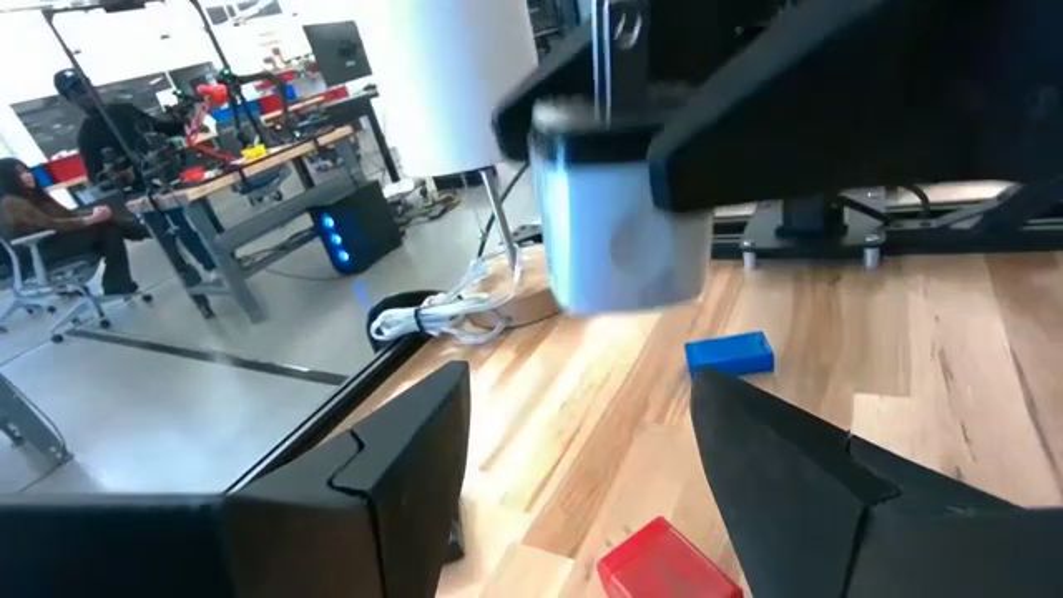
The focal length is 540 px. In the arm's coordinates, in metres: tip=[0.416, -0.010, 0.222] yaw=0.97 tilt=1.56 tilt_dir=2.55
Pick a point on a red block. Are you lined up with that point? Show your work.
Red block: at (655, 567)
Going straight down, the gripper lands at: (584, 397)
Error right in the picture ≈ 0.018 m
Error up in the picture ≈ 0.107 m, after correcting for the viewing angle (in raw pixels, the point is below the landing spot)
Picture right, in the arm's axes = (cos(yaw), sin(yaw)) = (cos(0.97), sin(0.97)) = (0.565, 0.825)
Picture up, in the arm's axes = (-sin(yaw), cos(yaw)) = (-0.825, 0.565)
Move = error right × picture right + error up × picture up = 0.018 × (0.565, 0.825) + 0.107 × (-0.825, 0.565) = (-0.078, 0.075) m
Goal = tip + move = (0.416, -0.010) + (-0.078, 0.075) = (0.338, 0.065) m
Length of the move = √((-0.078)² + 0.075²) = 0.108 m
Lined up (within 0.02 m)? 0.108 ≥ 0.02, so no
